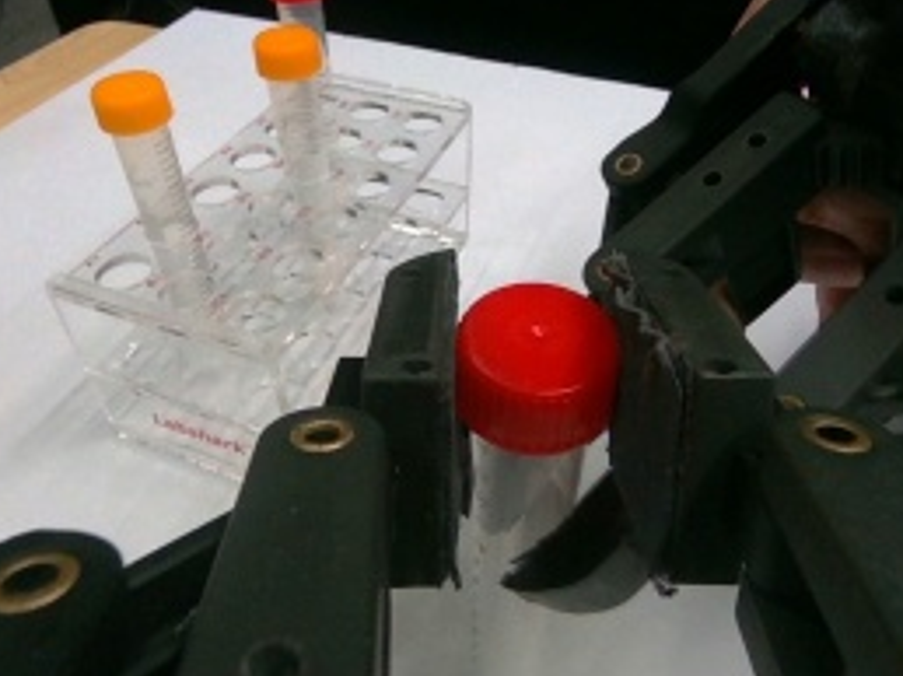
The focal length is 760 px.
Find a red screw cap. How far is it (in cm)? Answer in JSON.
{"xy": [537, 334], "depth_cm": 10.0}
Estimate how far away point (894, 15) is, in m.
0.127
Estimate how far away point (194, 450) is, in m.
0.268
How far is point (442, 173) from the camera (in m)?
0.381
